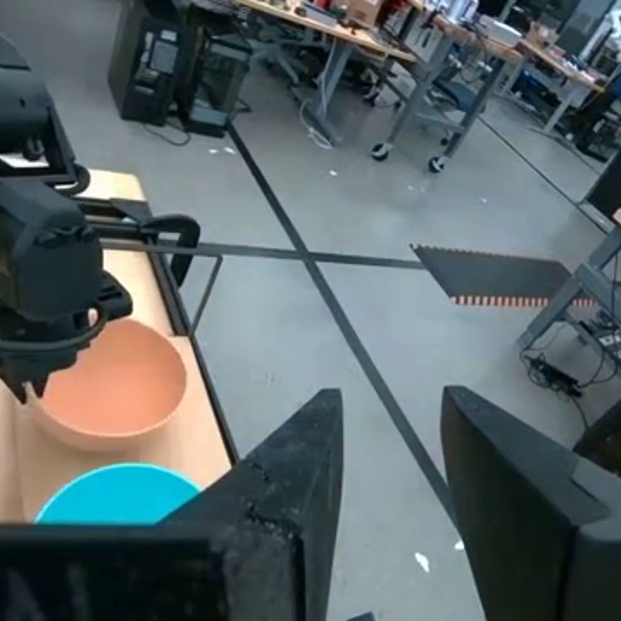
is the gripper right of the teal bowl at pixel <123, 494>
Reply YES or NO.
YES

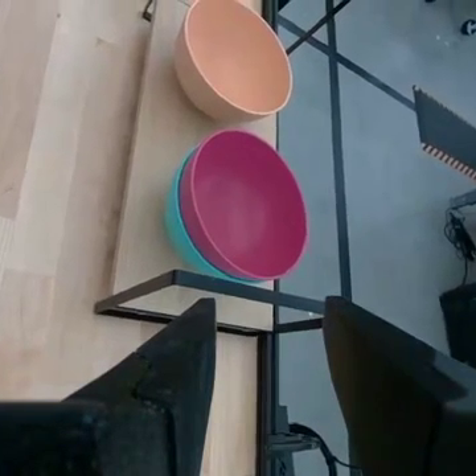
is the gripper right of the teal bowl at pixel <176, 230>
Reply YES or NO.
YES

